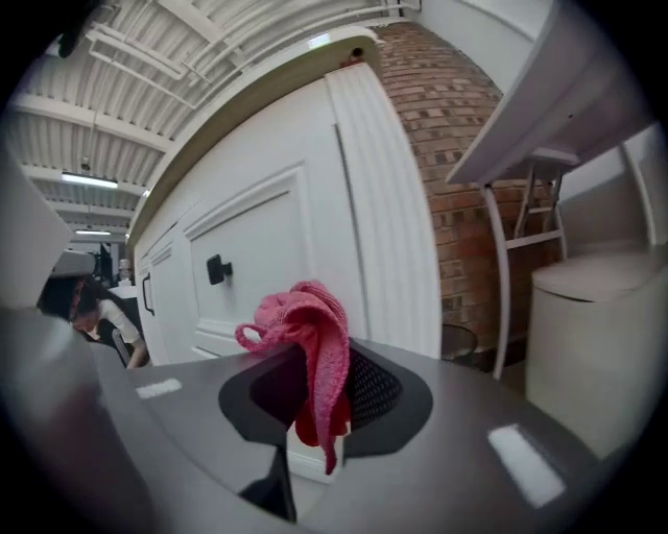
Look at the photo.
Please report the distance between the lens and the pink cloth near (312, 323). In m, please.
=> ~0.097 metres.
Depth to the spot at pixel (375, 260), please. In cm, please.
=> ~11.1 centimetres.
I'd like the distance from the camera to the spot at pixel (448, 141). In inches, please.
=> ~17.4 inches.
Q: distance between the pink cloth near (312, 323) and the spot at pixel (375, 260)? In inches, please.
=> ~2.4 inches.
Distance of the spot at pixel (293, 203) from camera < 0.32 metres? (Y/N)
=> Y.
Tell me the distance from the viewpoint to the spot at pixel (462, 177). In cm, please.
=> ~35.3 centimetres.
